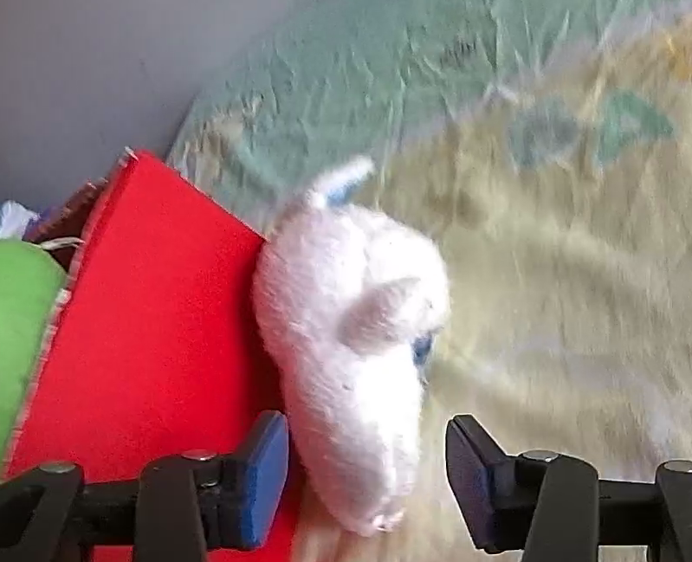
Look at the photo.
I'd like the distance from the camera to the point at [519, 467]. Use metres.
0.097 metres or so.
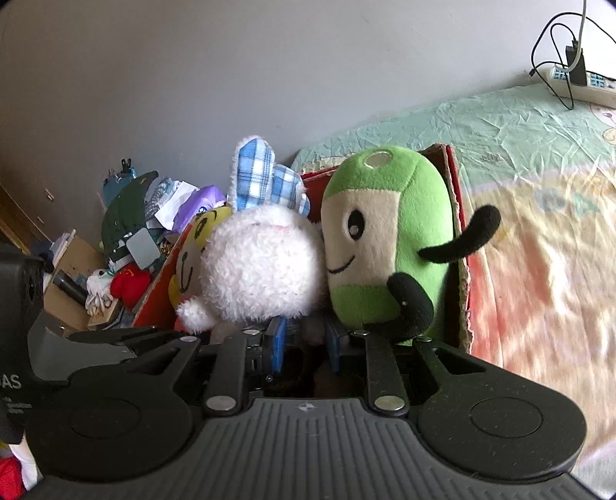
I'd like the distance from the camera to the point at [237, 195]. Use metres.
0.168 metres or so.
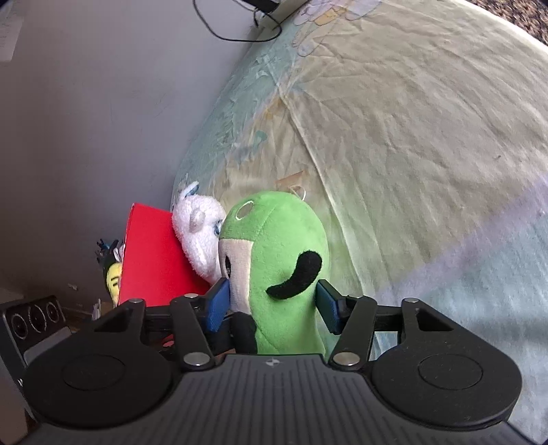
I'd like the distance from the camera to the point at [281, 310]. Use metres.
0.120 metres or so.
